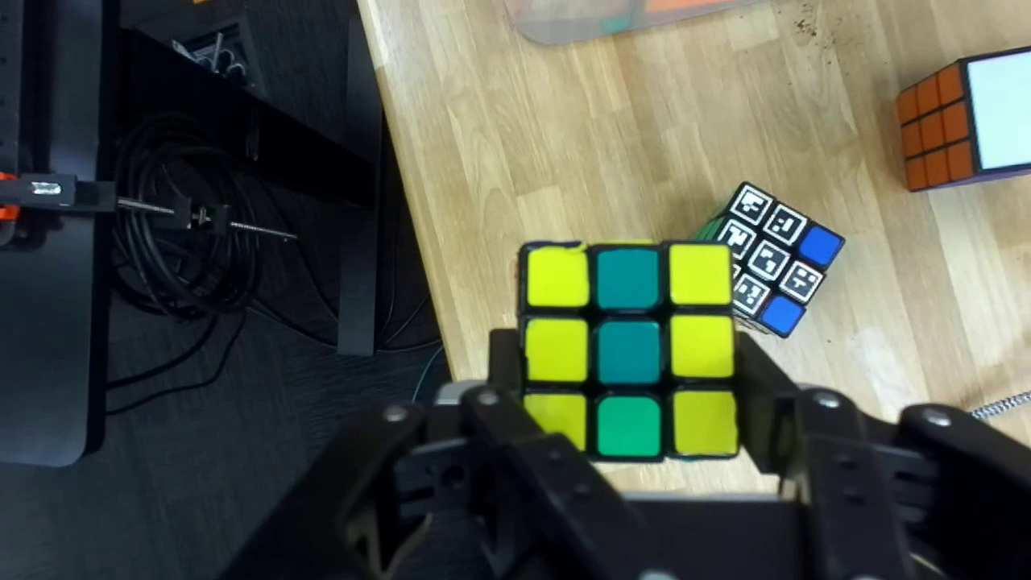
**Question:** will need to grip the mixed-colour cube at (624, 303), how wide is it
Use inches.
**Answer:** 2.1 in.

